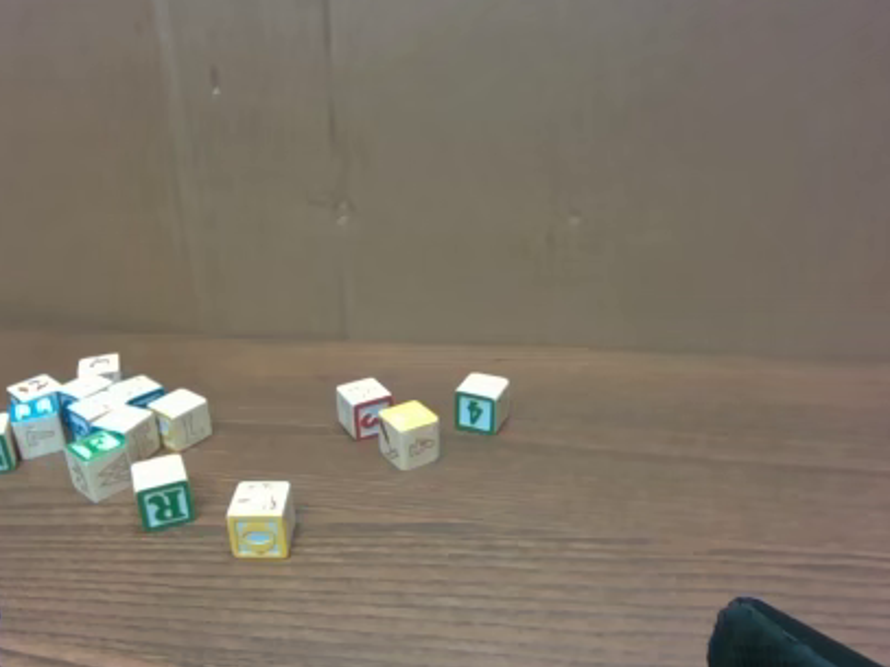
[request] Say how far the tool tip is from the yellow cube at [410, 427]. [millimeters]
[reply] 348mm
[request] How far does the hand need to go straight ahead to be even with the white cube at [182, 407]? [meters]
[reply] 0.357m
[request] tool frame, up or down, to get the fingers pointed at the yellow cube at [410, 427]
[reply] Down
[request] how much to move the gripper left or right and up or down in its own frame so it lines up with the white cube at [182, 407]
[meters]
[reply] Left: 0.132m / down: 0.153m
